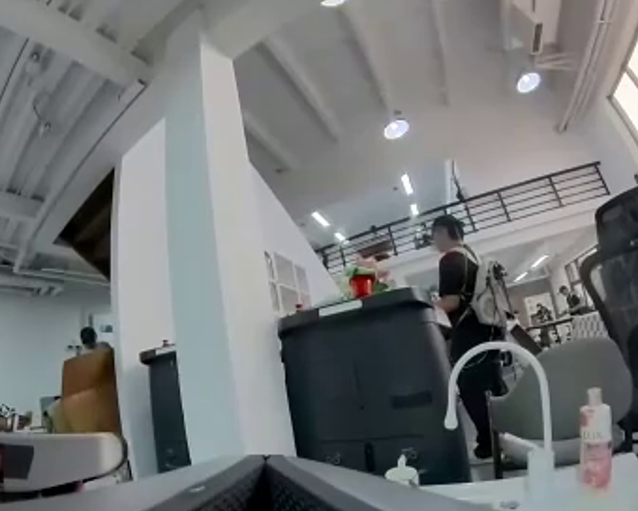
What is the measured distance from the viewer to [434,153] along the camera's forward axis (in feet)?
19.447

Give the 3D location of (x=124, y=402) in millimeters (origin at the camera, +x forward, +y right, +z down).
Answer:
(1109, -991, 729)

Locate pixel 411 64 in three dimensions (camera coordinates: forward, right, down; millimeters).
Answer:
(4759, 1696, -3406)

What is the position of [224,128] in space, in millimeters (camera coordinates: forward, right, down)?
(1002, -334, -479)

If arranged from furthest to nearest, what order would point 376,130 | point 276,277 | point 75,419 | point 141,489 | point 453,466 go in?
1. point 376,130
2. point 276,277
3. point 75,419
4. point 453,466
5. point 141,489

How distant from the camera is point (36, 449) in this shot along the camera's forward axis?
84mm

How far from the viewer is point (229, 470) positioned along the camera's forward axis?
7.8cm

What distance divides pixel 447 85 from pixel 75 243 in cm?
655.2

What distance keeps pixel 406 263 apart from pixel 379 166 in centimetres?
214.3

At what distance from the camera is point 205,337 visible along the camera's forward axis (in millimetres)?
680

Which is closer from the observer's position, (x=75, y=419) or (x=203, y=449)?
(x=203, y=449)

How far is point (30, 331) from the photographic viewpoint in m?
2.471

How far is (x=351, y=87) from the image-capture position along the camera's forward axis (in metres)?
5.055

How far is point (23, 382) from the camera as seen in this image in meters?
2.118

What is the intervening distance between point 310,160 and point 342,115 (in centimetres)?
128.6

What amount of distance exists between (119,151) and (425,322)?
204.5 cm

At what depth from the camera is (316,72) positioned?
183.17 inches

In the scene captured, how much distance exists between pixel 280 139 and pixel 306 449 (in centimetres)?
590.5

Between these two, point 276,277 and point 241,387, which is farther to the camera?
point 276,277

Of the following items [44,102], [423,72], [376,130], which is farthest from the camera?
[376,130]

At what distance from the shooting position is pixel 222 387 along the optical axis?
621 mm

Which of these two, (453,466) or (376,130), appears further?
(376,130)

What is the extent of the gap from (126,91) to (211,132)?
0.957m
